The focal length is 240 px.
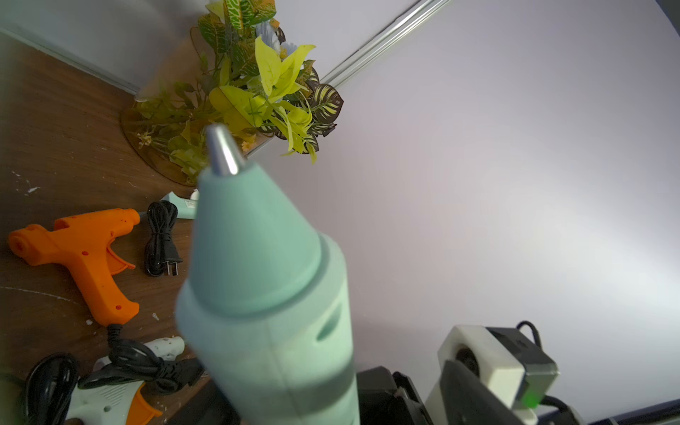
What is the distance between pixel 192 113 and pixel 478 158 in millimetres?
575

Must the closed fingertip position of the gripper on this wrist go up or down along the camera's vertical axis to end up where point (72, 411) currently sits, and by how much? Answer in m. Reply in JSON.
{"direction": "down", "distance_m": 0.076}

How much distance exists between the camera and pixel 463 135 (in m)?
0.561

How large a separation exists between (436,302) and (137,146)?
0.653 metres

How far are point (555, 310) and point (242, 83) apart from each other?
0.738 metres

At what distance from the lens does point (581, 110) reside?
0.500m

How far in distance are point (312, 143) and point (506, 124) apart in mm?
443

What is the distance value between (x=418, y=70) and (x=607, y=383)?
0.783m

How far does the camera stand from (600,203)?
0.501 metres

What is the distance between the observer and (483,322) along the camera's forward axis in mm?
570

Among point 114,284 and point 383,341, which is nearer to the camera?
point 114,284

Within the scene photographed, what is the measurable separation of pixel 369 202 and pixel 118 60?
52.5cm

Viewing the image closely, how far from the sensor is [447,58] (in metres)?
0.562

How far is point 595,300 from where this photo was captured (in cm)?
51.1

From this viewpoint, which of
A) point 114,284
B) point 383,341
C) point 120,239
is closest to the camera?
point 114,284

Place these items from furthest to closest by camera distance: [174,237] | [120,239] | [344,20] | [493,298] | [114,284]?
[493,298]
[344,20]
[174,237]
[120,239]
[114,284]

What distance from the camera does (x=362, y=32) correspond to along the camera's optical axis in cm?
55.8

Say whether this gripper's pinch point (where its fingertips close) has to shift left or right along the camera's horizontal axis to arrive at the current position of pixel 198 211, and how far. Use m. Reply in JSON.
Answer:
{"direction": "left", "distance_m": 0.030}

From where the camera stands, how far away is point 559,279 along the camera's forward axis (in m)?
0.526

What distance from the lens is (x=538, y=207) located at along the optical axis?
52.9cm

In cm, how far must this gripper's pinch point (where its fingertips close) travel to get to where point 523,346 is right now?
11.0

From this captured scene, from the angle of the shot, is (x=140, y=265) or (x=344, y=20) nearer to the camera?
(x=140, y=265)

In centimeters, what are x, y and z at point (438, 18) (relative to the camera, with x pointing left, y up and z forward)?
(-23.2, 46.7, 56.2)

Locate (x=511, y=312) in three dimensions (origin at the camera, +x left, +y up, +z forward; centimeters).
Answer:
(-39.8, -17.8, 55.3)

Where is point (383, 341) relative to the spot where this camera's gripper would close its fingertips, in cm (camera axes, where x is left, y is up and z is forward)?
(-11.3, -22.5, 53.7)

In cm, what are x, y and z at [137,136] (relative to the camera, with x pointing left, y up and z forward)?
(29.7, 12.8, 34.8)

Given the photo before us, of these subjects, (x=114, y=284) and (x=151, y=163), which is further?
(x=151, y=163)
